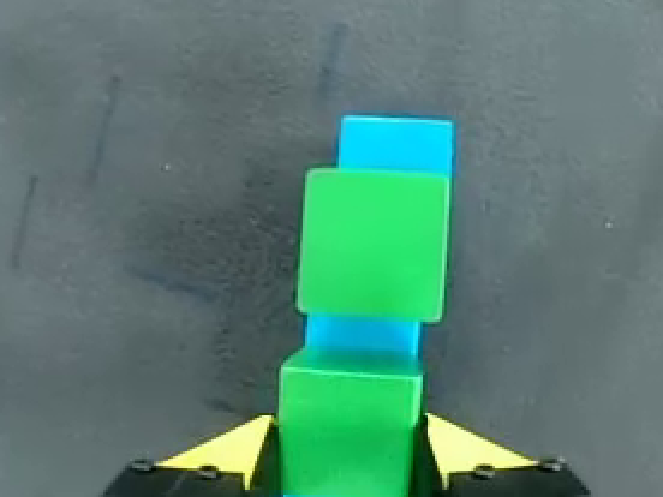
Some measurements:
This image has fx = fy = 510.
Q1. What does the green cube at (373, 226) measure across (centimetres)? Roughly is fine. Answer in JSON.
A1. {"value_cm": 3}

Q2. From this vantage point, how far off is the green cube at (373, 226) (centimetres)? Roughly is fine. Answer in JSON.
A2. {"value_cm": 11}

